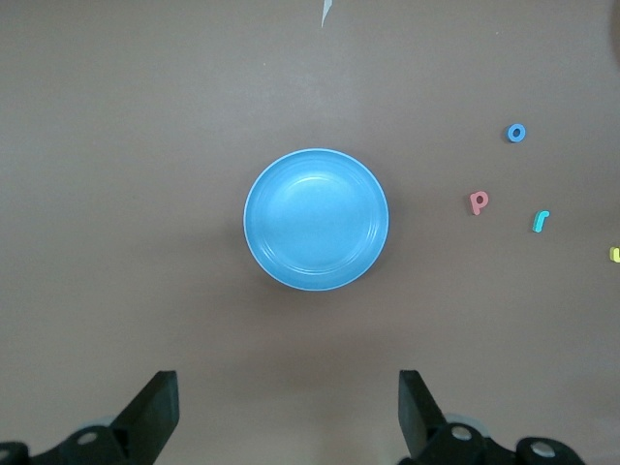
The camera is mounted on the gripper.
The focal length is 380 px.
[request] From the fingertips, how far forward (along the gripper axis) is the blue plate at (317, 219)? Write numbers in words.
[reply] three hundred seventy-one millimetres
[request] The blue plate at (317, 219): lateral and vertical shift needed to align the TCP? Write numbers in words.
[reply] right: sixteen millimetres / up: fifty-four millimetres
